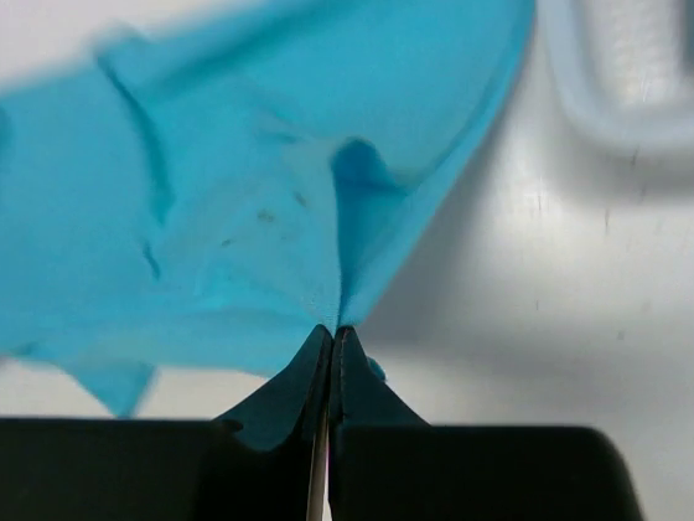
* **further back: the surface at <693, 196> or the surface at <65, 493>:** surface at <693, 196>
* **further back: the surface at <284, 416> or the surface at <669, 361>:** surface at <669, 361>
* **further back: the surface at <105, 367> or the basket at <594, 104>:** surface at <105, 367>
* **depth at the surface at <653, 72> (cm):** 27.9
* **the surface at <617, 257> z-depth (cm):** 28.8
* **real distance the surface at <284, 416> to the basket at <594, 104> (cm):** 29.0
